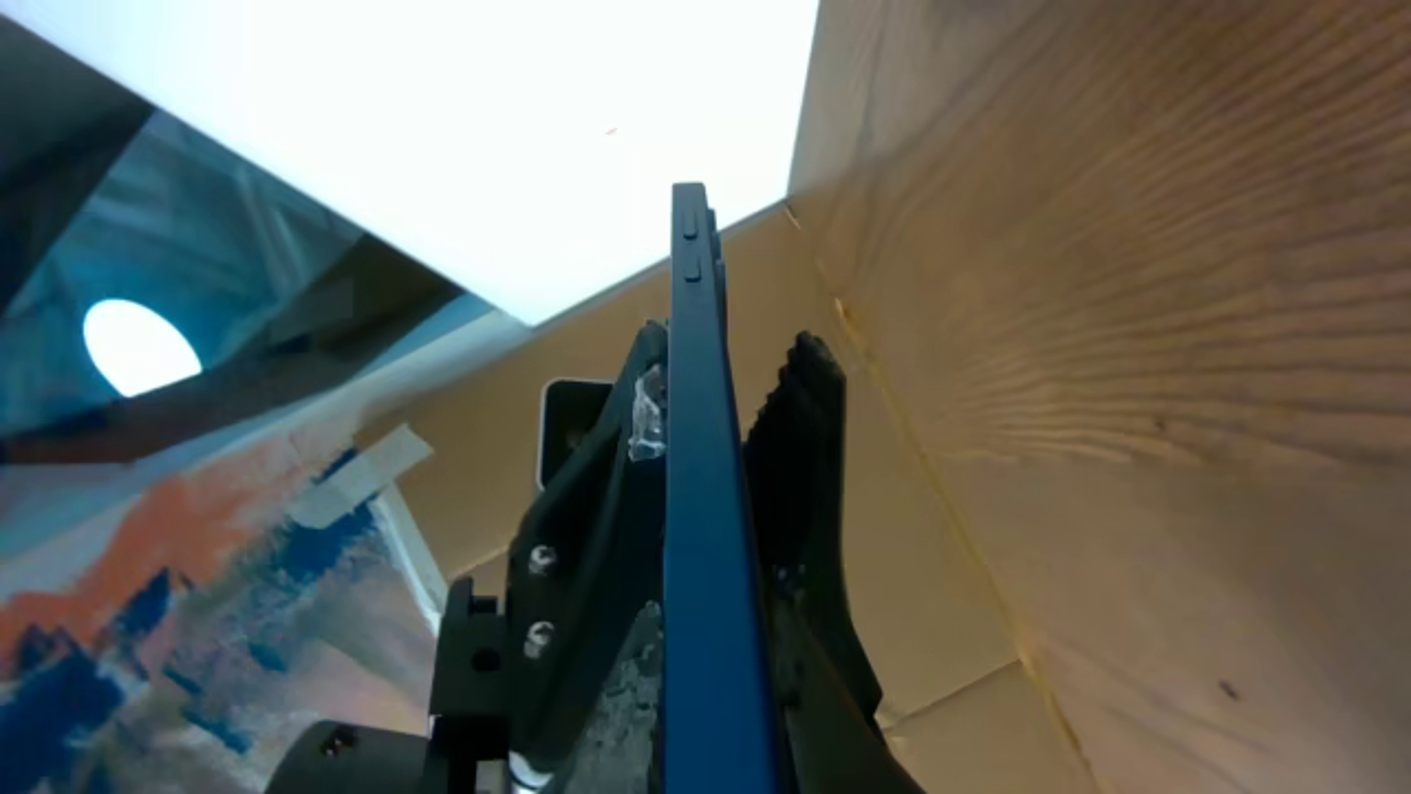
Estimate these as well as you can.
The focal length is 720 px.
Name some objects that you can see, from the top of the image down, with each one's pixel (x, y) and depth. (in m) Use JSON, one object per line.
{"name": "white panel", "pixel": [530, 155], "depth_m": 0.520}
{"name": "colorful abstract painting", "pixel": [181, 636], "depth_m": 0.854}

